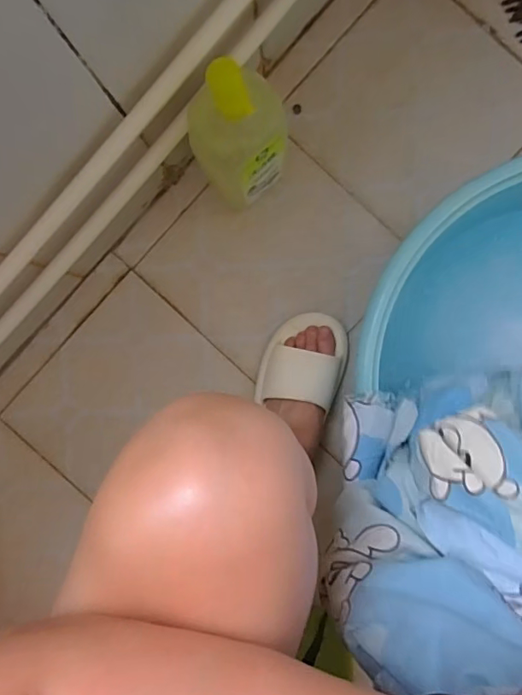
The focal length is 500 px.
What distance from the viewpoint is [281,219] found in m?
0.73

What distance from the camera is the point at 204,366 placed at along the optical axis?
2.449 feet

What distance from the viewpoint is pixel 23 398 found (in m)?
0.75

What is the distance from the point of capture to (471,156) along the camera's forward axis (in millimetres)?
710

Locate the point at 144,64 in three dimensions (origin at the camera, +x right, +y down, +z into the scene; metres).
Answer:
(-0.117, -0.284, 0.504)

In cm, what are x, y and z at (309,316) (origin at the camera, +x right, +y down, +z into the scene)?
(7.1, -4.5, 72.4)

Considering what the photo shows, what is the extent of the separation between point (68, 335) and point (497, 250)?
0.63 meters

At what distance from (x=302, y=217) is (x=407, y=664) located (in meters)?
0.56

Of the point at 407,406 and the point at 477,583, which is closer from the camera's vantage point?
the point at 477,583

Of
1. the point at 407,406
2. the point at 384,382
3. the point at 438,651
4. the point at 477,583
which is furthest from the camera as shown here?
the point at 384,382

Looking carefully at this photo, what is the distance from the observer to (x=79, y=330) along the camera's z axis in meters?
0.75

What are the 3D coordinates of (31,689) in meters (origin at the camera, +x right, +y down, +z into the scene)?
(-0.085, 0.127, 0.183)

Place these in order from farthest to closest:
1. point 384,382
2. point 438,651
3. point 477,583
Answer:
point 384,382, point 477,583, point 438,651

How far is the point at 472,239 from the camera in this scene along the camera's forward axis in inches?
26.39

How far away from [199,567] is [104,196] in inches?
19.62

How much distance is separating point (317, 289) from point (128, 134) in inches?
13.27

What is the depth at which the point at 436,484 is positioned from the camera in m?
0.44

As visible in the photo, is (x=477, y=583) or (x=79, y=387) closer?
(x=477, y=583)

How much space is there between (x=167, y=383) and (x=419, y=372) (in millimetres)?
368

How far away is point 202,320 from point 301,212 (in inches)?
8.48

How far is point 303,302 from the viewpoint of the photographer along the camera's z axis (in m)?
0.74

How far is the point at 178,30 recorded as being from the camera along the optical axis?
504 millimetres

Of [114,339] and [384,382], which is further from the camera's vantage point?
[114,339]
